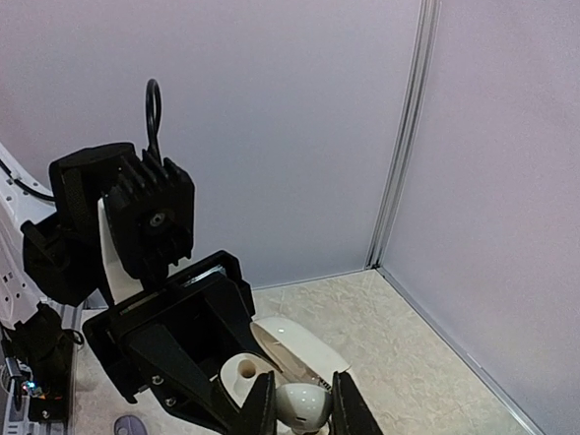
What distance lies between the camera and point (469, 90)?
0.564 meters

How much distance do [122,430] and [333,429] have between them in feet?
1.461

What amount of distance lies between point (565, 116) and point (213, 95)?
594mm

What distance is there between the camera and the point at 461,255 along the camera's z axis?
2.065 ft

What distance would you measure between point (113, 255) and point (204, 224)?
20.31 inches

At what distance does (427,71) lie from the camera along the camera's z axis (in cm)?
65.7

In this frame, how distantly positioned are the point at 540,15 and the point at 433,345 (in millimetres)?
662

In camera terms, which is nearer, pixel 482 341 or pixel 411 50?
pixel 482 341

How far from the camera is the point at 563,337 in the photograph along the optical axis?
40.6 centimetres

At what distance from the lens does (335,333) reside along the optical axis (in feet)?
2.078

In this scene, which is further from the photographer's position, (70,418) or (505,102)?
(505,102)

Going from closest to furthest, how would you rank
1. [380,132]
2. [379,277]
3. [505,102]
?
[505,102] → [380,132] → [379,277]

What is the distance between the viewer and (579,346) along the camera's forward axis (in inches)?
14.80

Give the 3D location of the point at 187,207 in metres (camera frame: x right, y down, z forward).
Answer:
(-0.042, -0.004, 0.135)

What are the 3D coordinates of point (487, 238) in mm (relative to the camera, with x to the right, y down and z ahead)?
(376, 41, 563)

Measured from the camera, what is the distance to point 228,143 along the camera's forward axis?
0.602 meters

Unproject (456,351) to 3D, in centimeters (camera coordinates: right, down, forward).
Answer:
(34.7, 28.3, 60.7)

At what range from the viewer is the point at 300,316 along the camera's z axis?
2.197 ft

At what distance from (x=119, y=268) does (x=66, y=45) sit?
18.75 inches

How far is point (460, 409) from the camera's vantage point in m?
0.471

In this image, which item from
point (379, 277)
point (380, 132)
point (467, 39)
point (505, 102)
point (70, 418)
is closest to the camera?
point (70, 418)

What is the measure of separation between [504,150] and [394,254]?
407mm

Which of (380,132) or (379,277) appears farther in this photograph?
(379,277)
